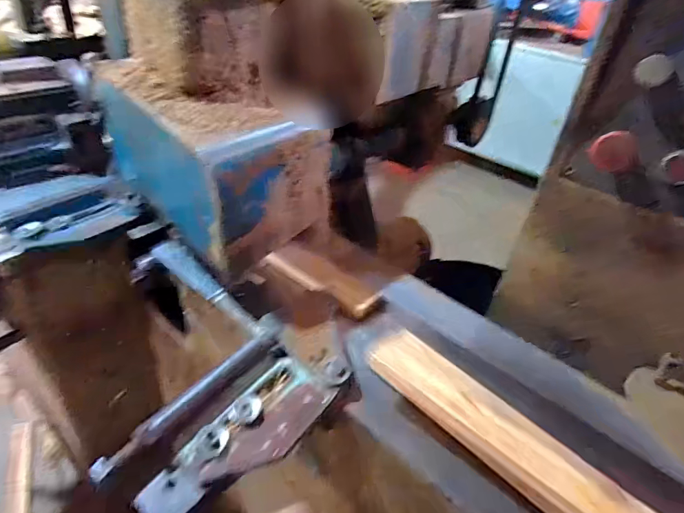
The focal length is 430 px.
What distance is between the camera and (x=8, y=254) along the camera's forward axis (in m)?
0.57

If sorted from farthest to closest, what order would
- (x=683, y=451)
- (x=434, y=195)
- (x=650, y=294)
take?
(x=434, y=195), (x=650, y=294), (x=683, y=451)

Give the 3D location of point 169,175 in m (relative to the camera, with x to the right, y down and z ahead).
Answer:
(-0.208, -0.099, 0.511)

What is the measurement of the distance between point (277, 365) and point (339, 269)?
166mm

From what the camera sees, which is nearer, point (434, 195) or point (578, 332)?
point (578, 332)

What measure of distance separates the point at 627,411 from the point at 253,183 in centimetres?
44.8

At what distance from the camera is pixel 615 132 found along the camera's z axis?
41.0 centimetres

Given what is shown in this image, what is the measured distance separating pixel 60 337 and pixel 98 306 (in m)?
0.07

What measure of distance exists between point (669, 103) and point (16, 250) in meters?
0.77

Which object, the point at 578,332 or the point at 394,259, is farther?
the point at 394,259

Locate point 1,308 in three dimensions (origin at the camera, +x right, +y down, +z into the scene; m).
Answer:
(-0.497, 0.074, 0.630)

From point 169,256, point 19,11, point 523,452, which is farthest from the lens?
point 19,11

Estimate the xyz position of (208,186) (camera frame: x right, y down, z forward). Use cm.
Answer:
(-13.8, -7.3, 44.0)

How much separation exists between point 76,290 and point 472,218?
6.430 feet

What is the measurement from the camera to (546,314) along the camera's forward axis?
56.5 cm

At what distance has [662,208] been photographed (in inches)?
16.91

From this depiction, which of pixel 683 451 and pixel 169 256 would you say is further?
pixel 169 256

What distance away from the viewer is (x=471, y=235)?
2.31 metres

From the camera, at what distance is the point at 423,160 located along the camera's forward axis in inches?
34.97

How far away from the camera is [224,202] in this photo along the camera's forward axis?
45.2 centimetres

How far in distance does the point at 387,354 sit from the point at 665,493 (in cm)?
28.0

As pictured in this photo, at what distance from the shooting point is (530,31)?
215.8 cm

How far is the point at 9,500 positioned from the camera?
1119mm
